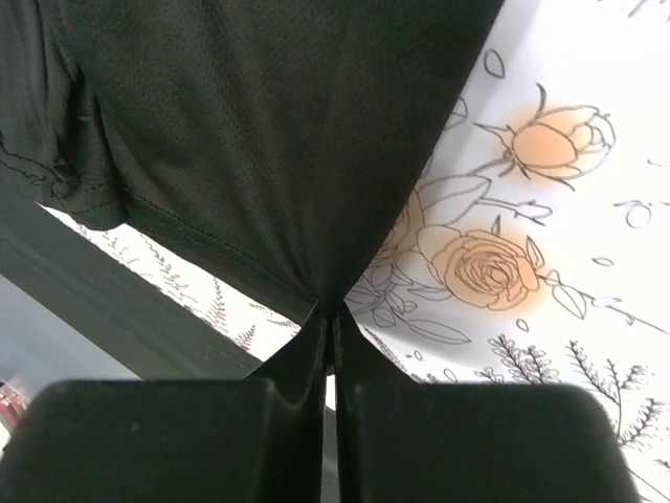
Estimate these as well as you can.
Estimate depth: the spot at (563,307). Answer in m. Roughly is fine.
0.11 m

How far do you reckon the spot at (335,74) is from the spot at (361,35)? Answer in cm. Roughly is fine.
1 cm

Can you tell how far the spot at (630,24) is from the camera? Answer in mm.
72 mm

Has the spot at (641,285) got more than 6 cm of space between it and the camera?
yes

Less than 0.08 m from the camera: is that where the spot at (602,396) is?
no

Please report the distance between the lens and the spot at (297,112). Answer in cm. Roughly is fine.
11 cm

